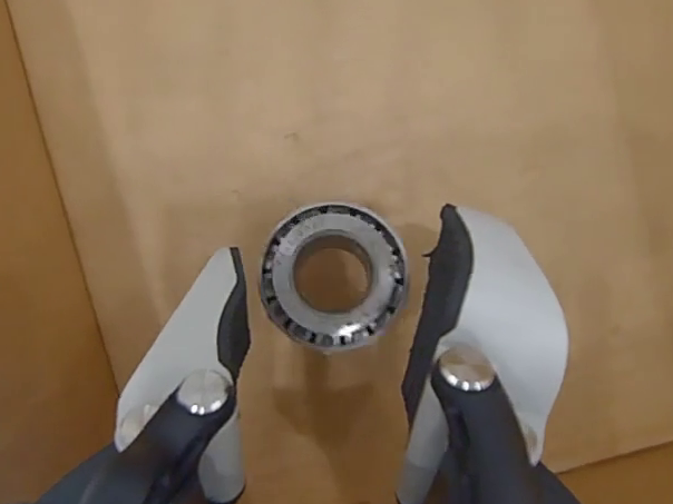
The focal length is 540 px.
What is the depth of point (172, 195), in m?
0.162
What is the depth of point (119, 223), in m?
0.165
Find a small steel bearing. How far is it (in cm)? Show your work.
Location: (354, 230)
Edges: (261, 276), (407, 276)
Size in the image = 407 - 261 = 146 px
True size ≈ 3.6 cm
Distance from the camera = focal length * true size / size in the image = 540 * 3.6 / 146 = 13.3 cm
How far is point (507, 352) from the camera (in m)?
0.093
